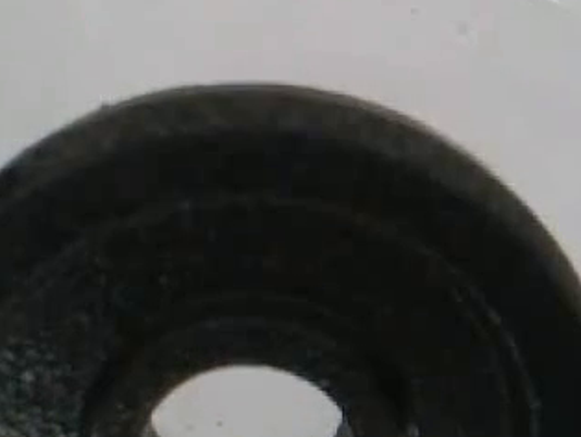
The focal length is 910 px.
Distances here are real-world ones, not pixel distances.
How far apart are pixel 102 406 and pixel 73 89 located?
0.194 m

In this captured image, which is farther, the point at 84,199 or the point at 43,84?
the point at 43,84

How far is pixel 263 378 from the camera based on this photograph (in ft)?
0.324

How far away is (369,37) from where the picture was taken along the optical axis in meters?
0.257

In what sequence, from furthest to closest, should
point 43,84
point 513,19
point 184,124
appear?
point 43,84, point 513,19, point 184,124

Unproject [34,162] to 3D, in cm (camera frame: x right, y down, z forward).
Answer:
(-2.5, -0.5, 8.7)

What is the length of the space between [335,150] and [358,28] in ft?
0.585

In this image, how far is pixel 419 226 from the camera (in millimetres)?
89

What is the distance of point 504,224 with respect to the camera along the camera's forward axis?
0.090 metres

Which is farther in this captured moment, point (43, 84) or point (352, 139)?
point (43, 84)

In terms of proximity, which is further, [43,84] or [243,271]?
[43,84]

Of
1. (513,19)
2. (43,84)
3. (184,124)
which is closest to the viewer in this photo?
(184,124)

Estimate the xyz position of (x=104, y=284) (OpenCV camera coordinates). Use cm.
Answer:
(-1.8, 0.6, 8.7)

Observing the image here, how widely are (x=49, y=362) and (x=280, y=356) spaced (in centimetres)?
2.3

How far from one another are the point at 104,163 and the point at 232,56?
0.185 m

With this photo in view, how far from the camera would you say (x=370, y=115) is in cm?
8.9

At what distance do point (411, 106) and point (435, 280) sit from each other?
0.568ft

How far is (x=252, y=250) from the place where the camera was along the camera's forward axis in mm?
88

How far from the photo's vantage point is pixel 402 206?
8.8cm

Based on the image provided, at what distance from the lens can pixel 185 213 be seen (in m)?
0.086

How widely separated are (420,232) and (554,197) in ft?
0.585

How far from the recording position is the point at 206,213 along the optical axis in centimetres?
8.6

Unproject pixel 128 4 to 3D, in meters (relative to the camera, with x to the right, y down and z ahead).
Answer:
(-0.048, -0.063, 0.265)
